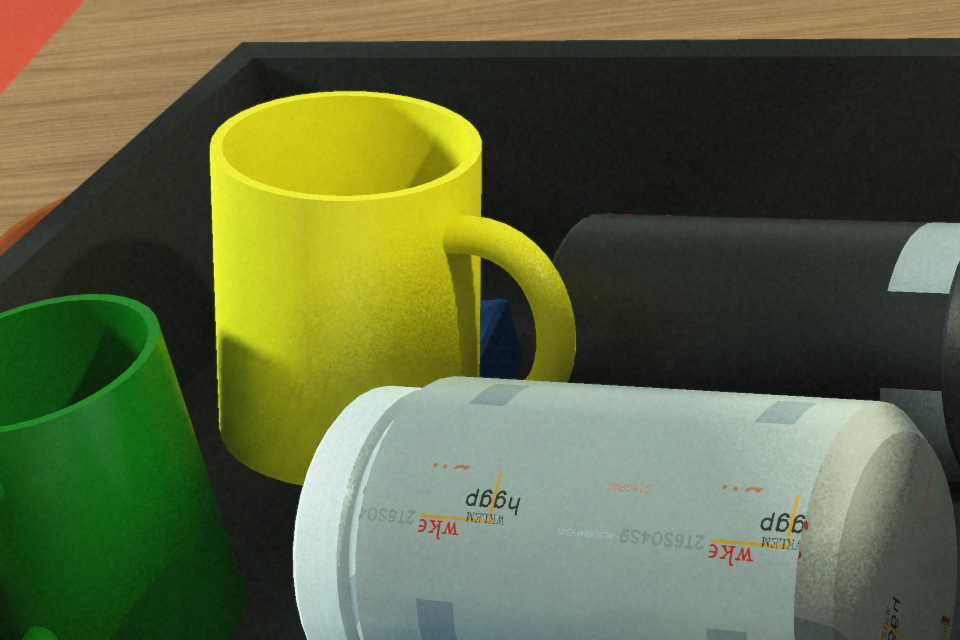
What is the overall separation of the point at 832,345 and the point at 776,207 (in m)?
0.140

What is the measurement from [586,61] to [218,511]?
7.28 inches

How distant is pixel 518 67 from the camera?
92.4 centimetres

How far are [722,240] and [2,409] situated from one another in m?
0.197

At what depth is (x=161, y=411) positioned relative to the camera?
2.585 feet

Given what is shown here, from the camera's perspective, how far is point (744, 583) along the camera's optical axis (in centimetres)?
63.9

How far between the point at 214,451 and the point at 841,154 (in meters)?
0.201

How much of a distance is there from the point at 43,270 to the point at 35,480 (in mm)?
126

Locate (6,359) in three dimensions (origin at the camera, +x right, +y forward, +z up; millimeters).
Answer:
(-126, 827, -10)

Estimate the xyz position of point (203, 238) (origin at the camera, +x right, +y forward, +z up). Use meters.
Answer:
(-0.085, 0.952, 0.025)

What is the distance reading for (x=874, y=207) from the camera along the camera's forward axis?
2.924 ft

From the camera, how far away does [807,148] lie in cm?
89.1

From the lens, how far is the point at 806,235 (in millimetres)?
794

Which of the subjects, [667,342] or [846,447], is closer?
[846,447]

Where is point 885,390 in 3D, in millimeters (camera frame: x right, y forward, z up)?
(100, 767, -17)

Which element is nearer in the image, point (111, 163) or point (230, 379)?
point (230, 379)

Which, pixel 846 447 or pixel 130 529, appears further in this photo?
pixel 130 529

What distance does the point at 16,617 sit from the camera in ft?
2.615

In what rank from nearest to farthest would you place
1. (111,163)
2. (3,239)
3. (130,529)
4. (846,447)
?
(846,447) < (130,529) < (111,163) < (3,239)

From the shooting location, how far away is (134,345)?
0.819 meters

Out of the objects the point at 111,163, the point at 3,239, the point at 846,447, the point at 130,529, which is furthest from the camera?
the point at 3,239

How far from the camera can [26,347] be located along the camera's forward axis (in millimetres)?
828

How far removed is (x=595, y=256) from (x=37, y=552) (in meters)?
0.164
